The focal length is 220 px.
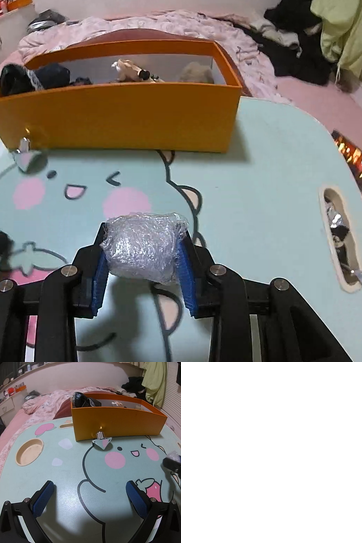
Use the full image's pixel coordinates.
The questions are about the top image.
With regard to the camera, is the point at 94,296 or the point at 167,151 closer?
the point at 94,296

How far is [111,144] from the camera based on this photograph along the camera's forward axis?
0.596ft

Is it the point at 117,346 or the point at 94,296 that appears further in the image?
the point at 117,346

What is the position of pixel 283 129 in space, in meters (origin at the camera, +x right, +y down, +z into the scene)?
(0.122, -0.057, 0.228)

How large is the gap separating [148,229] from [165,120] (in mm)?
89

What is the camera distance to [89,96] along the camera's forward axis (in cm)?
13.8

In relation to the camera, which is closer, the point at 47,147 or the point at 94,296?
the point at 94,296

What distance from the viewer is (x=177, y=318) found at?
0.109 m

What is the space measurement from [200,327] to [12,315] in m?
0.100

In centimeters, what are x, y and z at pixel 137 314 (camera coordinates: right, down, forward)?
(-2.2, 7.9, 10.8)

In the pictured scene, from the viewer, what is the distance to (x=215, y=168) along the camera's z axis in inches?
7.22

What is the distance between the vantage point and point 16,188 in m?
0.152

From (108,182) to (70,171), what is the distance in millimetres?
39

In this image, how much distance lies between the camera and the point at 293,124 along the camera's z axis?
0.239m

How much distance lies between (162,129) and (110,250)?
0.342 ft

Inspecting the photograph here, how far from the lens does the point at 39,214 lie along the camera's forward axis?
0.140 meters

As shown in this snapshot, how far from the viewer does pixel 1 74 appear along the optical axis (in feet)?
0.468

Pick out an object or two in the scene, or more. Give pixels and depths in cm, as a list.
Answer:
- mint cartoon table [247, 185]: 17.4 cm
- orange box [115, 112]: 15.1 cm
